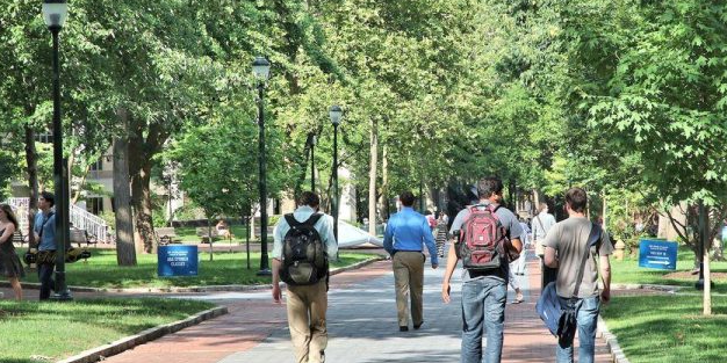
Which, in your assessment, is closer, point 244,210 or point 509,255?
point 509,255

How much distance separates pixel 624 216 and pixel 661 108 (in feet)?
91.0

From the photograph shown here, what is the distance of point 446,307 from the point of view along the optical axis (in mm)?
24177

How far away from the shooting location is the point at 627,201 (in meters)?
46.7

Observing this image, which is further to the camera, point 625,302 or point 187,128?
point 187,128

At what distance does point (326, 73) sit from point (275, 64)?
6.11m

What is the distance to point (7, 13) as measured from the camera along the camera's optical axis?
74.4 feet

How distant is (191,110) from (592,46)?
16.9m

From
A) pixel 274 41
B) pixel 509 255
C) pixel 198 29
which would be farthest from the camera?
pixel 274 41

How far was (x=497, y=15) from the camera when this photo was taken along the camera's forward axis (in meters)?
58.2

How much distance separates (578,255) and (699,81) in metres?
9.26

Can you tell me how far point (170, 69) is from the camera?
31316 mm

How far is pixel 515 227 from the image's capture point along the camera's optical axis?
12.7 m

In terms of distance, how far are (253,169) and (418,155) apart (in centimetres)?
3238

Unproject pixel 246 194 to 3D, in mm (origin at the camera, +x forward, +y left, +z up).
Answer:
(40365, 3328, -364)

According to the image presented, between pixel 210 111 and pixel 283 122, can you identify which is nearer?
pixel 210 111

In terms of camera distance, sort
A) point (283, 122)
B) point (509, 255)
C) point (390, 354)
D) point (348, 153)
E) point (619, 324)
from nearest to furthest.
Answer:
point (509, 255) → point (390, 354) → point (619, 324) → point (283, 122) → point (348, 153)

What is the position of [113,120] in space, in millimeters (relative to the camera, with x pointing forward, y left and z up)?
(34523, 6097, 1499)

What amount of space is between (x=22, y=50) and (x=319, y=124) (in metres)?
34.6

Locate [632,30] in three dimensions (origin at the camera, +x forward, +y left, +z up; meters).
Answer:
(21.40, -4.07, 2.28)

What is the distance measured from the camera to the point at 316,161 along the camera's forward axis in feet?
239

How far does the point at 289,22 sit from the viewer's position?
4465 centimetres

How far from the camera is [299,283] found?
13.0 meters
